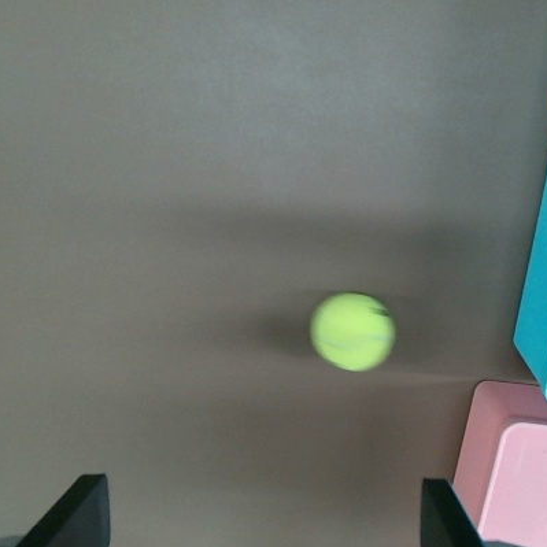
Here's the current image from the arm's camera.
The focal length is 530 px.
Would the pink bin located at [480, 447] have to move rightward in the picture to reach its centre?
no
Would telling the robot to swing its gripper rightward in the camera frame send it toward it or away from it, with respect to the ball?
toward it
Between the pink bin located at [480, 447] and the image centre, which has the smaller pixel x-coordinate, the object or the centre?
the centre
